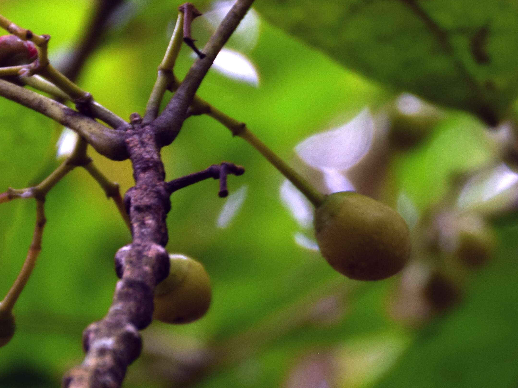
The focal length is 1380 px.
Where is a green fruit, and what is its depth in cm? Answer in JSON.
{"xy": [361, 236], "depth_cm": 16.5}
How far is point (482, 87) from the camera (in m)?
0.220
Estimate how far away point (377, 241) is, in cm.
16.5
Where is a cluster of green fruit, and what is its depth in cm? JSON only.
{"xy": [183, 287], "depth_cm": 16.8}
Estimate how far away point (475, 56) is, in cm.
21.5
